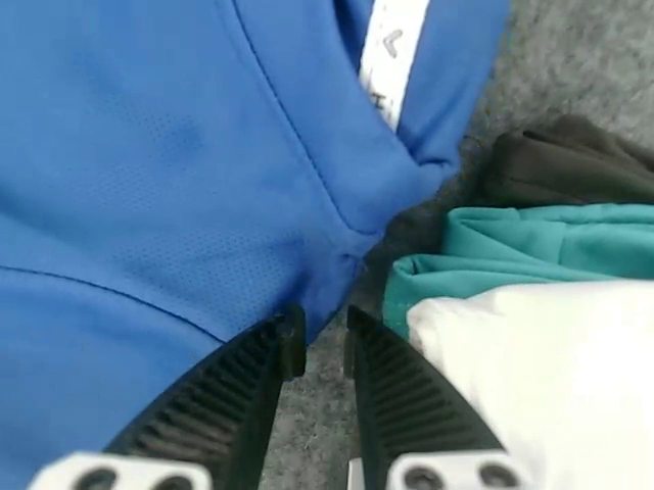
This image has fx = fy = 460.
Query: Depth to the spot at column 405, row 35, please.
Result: Maybe 4.5 in.
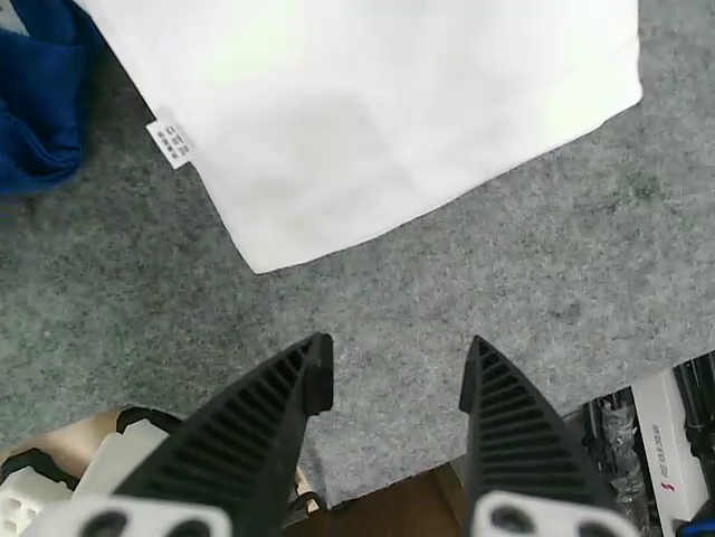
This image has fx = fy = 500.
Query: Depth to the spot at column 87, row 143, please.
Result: Maybe 8.0 in.
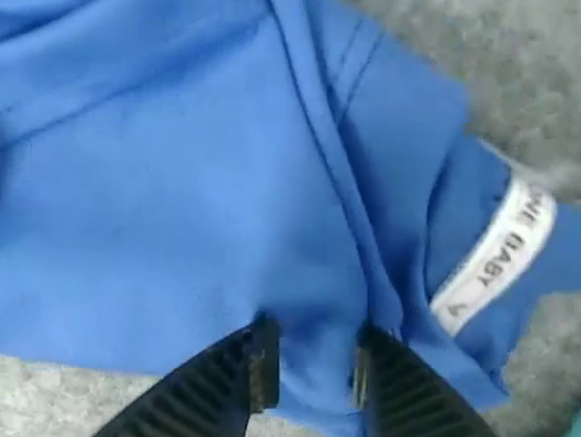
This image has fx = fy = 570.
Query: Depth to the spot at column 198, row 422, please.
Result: Maybe 3.8 in.
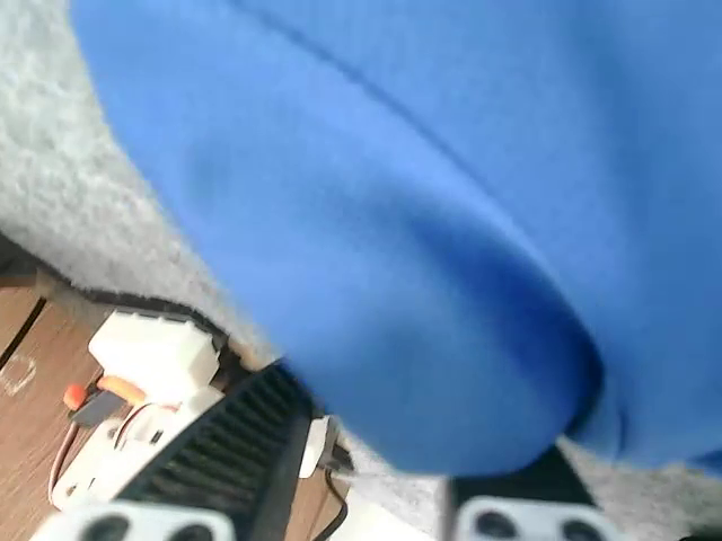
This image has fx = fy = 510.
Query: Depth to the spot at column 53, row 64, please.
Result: Maybe 4.1 in.
